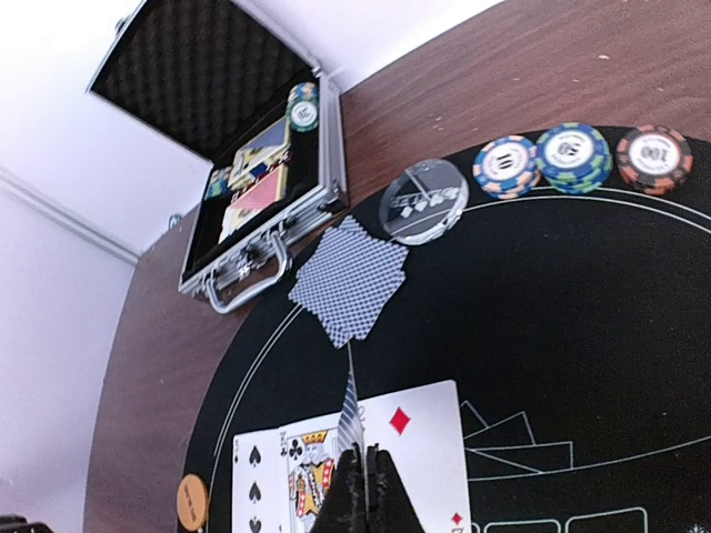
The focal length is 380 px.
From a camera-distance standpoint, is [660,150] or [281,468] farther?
[281,468]

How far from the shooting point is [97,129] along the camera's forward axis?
0.453 metres

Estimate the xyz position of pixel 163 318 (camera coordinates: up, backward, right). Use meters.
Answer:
(-0.071, -0.444, -0.257)

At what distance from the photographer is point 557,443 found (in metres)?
0.128

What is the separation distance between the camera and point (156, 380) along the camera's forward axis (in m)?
0.385

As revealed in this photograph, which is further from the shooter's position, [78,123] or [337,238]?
[78,123]

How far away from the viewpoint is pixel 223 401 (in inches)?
10.96

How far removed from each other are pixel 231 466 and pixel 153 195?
511 millimetres

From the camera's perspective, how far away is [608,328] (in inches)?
5.36

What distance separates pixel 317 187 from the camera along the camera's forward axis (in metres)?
0.272

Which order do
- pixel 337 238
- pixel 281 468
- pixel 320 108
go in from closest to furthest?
1. pixel 281 468
2. pixel 337 238
3. pixel 320 108

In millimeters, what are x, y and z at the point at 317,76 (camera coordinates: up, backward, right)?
(212, -389, -49)

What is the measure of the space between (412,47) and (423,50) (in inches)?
1.02

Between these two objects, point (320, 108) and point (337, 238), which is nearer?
point (337, 238)

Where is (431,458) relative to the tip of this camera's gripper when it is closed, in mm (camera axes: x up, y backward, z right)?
(-37, -67, 32)

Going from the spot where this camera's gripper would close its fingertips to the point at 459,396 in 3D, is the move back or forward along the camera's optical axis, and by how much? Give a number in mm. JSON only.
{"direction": "forward", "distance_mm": 75}

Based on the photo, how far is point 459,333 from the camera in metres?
0.182

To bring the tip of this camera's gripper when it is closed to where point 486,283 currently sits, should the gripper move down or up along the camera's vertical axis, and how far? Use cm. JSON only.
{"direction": "up", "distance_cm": 4.4}

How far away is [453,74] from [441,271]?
19.1 centimetres

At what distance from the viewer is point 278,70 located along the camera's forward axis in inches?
15.26

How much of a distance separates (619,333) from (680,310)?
0.030 m

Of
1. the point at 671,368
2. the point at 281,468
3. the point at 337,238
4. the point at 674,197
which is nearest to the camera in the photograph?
the point at 671,368

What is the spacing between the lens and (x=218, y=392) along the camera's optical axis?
28.9 centimetres

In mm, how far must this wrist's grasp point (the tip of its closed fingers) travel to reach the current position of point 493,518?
84

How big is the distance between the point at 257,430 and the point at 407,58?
37.3 centimetres

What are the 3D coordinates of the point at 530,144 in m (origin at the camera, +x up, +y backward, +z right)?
(0.068, -0.193, 0.097)

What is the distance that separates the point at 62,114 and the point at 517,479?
676 mm
